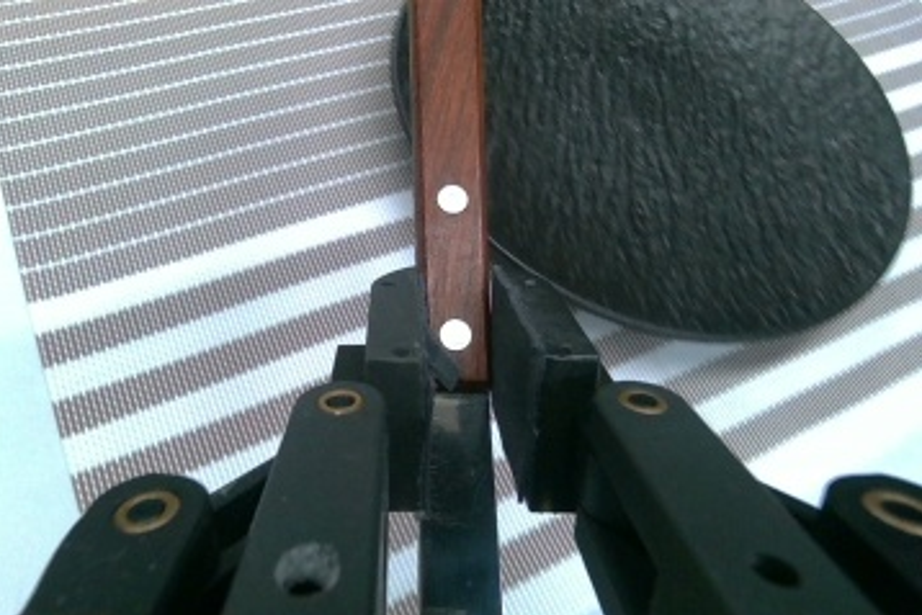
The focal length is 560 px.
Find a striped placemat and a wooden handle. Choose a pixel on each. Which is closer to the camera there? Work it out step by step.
Striped placemat: pixel (204, 153), depth ≈ 20.5 cm
Wooden handle: pixel (454, 220), depth ≈ 9.5 cm
Compare the depths: 9.5 < 20.5
Closer: wooden handle
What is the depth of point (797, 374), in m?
0.20
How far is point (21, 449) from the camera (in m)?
0.16
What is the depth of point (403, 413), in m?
0.08
